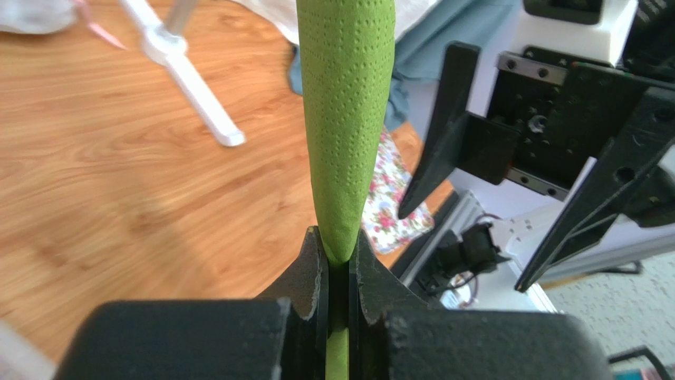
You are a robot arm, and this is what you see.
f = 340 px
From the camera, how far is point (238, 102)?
22.6 inches.
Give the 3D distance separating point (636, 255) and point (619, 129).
31.5 inches.
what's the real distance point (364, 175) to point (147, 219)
15.8 inches.
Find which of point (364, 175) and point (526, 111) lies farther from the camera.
Point (526, 111).
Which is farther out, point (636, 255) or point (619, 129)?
Point (636, 255).
